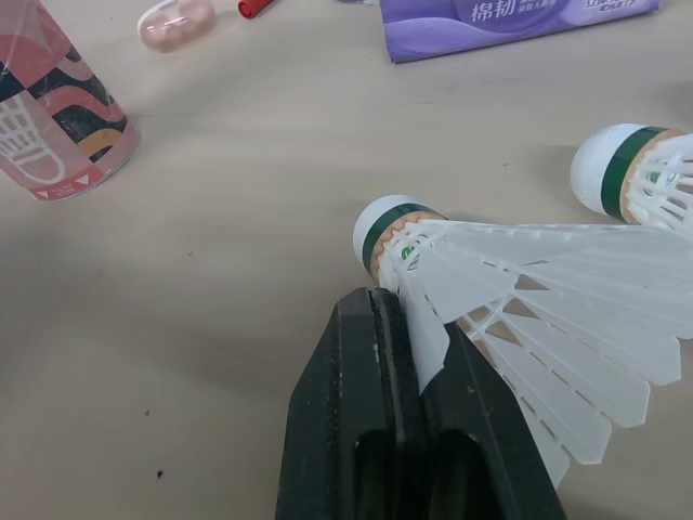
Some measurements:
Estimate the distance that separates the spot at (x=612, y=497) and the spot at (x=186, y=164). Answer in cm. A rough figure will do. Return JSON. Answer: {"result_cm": 20}
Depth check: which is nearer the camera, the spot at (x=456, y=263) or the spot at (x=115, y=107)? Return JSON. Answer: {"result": "spot at (x=456, y=263)"}
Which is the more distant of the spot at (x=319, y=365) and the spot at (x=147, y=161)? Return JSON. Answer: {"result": "spot at (x=147, y=161)"}
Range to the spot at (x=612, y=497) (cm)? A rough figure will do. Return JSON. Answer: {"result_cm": 8}
